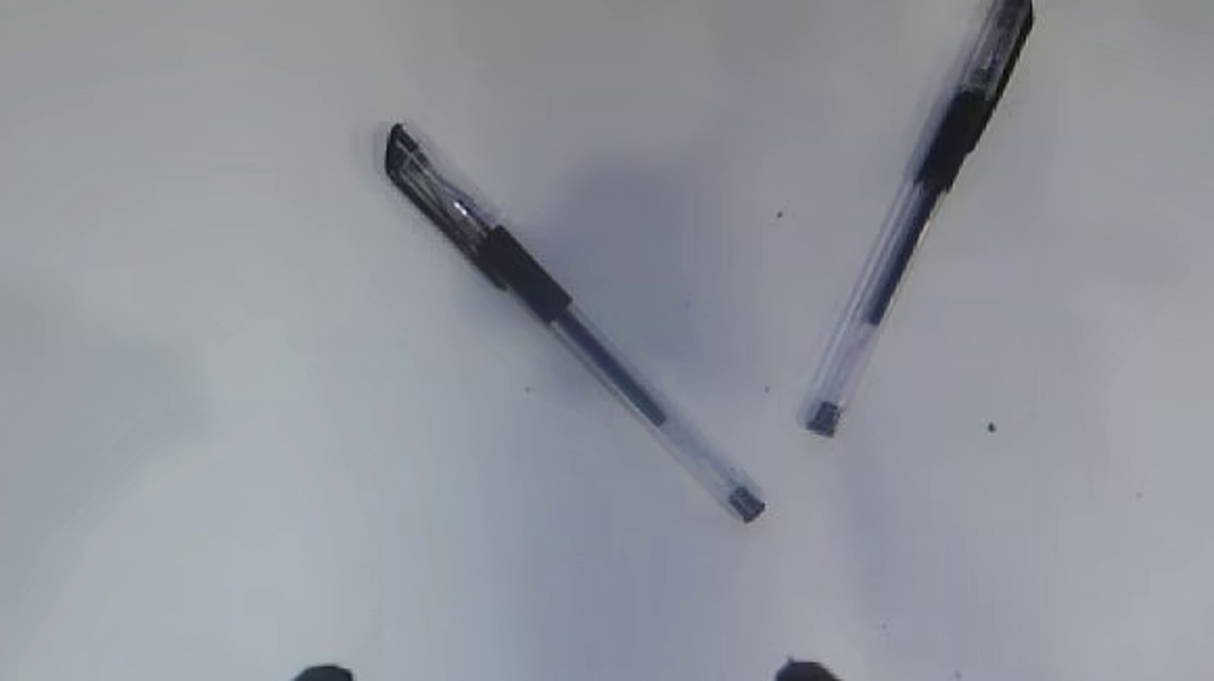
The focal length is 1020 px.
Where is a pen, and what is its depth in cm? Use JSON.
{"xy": [464, 220], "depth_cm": 29.1}
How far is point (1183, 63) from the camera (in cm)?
33.1
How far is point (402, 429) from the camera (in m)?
0.293
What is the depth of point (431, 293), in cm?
29.5
